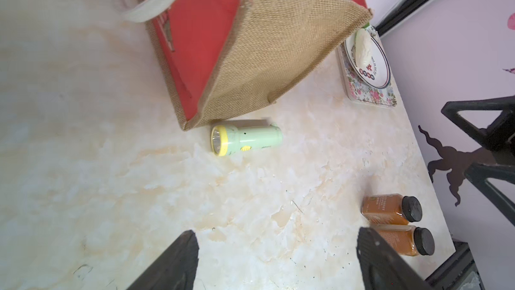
In the wrist cam, what up/down offset separates the end effector's pointing axis from the bag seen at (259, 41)? up by 6.0 cm
Is the bag left or right of the gripper, and by how much? left by 1.6 cm
Along the gripper's axis, how far is the bag ahead of the jaws? roughly 15.7 cm
